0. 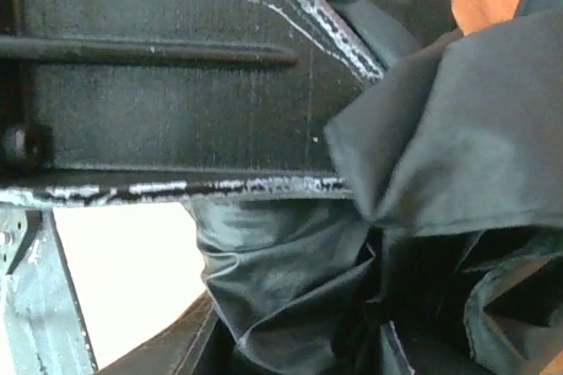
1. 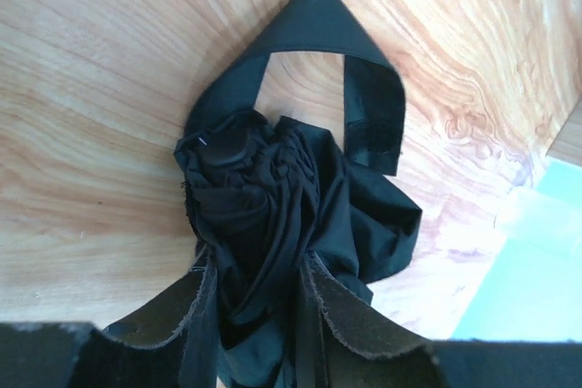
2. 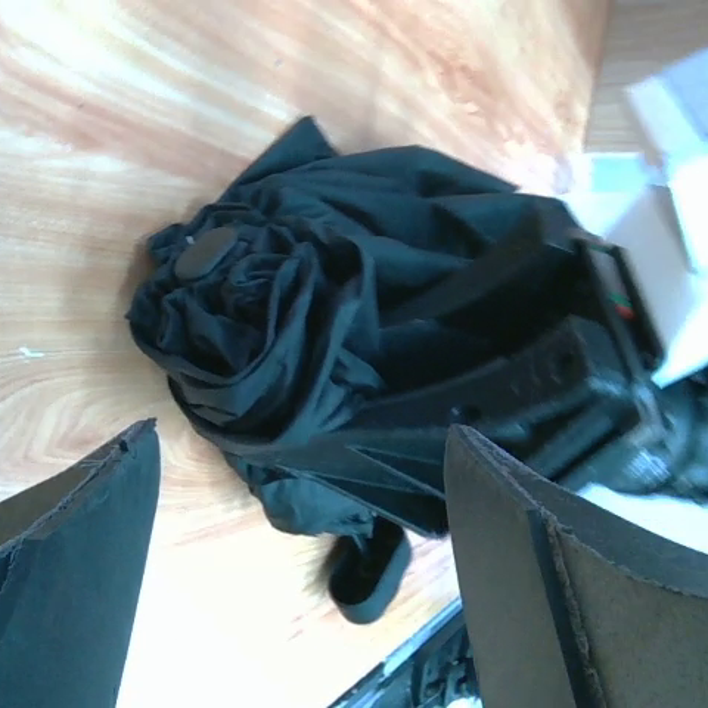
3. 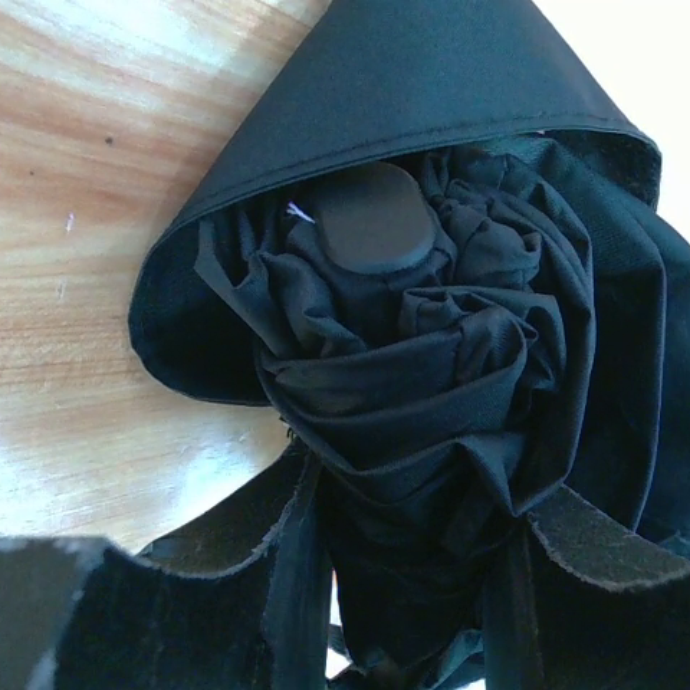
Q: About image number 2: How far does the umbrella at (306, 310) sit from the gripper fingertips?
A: approximately 0.052 metres
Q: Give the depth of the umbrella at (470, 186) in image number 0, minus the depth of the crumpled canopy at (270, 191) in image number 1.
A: -0.056 metres
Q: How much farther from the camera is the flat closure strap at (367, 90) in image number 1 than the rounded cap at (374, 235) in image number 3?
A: 0.102 metres
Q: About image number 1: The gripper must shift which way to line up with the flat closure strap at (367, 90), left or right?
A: right
